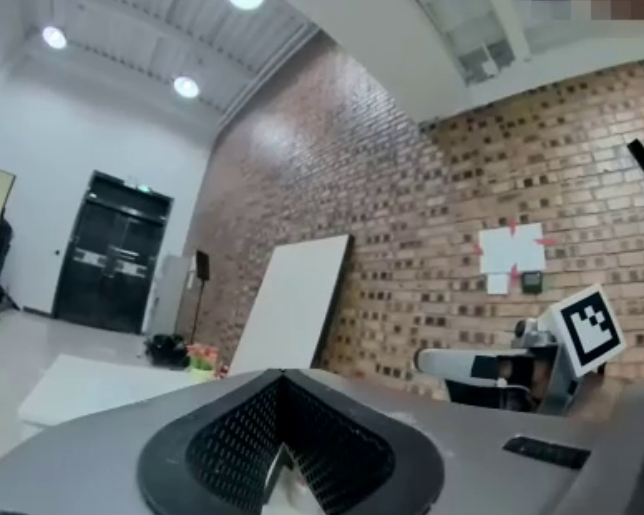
The table at (100, 389) lies at a distance from the spot at pixel (264, 248) of about 2.1 metres.
From where the picture was taken, the table at (100, 389) is about 0.6 metres away.
The distance between the lens and the spot at pixel (223, 306) is 3.0 metres.
